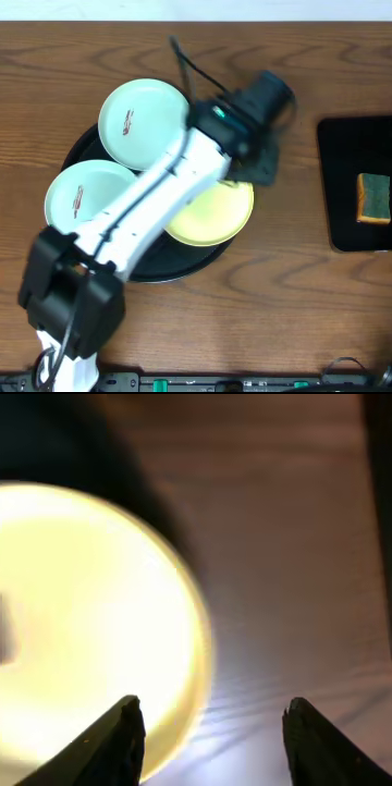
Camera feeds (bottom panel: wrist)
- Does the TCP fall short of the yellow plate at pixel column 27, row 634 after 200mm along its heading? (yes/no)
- No.
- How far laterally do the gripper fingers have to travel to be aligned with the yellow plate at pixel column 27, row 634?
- It's 10.8cm left.
